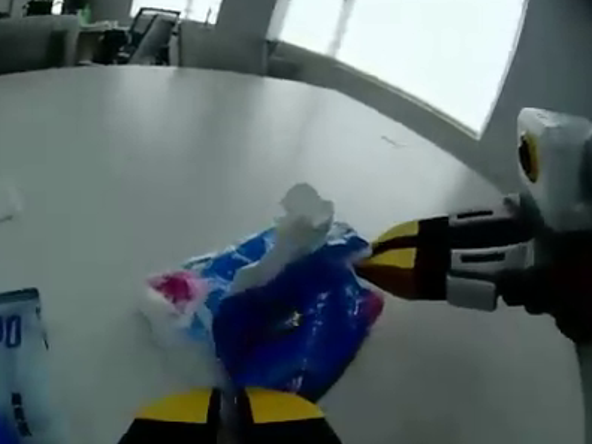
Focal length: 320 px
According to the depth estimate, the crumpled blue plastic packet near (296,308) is 14.7 cm from the camera.
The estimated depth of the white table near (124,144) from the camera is 28.2 cm.
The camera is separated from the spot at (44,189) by 19.3 cm.
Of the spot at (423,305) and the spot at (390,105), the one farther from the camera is the spot at (390,105).
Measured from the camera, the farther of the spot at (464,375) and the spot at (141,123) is the spot at (141,123).
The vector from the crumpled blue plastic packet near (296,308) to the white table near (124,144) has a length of 25.1 cm.
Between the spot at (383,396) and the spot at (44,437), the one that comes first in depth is the spot at (44,437).
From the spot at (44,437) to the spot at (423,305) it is 25.2 cm.
